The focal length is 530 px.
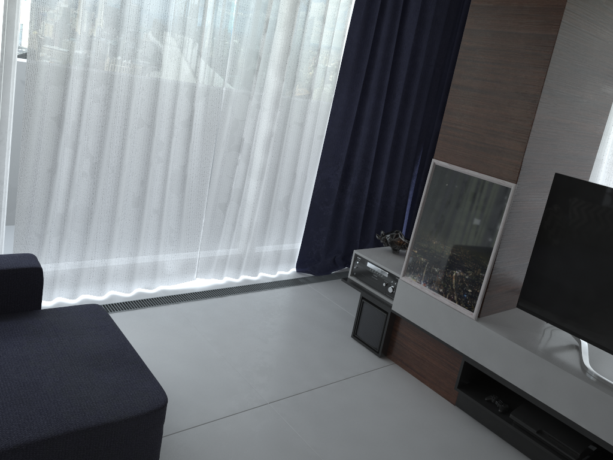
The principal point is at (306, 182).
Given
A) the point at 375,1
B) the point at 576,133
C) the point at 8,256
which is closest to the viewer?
the point at 8,256

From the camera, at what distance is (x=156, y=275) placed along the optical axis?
133 inches

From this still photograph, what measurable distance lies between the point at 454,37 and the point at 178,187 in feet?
8.71

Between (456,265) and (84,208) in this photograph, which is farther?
(84,208)

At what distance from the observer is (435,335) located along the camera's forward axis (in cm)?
279

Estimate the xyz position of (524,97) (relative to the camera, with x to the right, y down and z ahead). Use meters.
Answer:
(1.02, -0.40, 2.48)

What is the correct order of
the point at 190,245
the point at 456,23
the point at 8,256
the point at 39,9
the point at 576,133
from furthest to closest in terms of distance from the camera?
1. the point at 456,23
2. the point at 190,245
3. the point at 576,133
4. the point at 39,9
5. the point at 8,256

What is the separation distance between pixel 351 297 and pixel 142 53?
7.20 ft

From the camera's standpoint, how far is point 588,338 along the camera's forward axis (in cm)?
240

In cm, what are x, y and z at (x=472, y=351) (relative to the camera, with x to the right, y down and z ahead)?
(82, 84, 262)

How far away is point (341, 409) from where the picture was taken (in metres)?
2.55

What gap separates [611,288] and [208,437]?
1852mm

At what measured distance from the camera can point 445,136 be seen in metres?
2.82

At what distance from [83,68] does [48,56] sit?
0.17m

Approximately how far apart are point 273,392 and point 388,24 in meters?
2.75

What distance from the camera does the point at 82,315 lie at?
7.77 feet

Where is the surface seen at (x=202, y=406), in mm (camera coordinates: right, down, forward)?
(-470, 1006, 2381)

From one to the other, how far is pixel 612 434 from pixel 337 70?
8.78 feet

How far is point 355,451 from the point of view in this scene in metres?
2.28

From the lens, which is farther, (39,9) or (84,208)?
(84,208)

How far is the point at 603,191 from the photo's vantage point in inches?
92.7

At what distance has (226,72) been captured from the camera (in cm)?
329
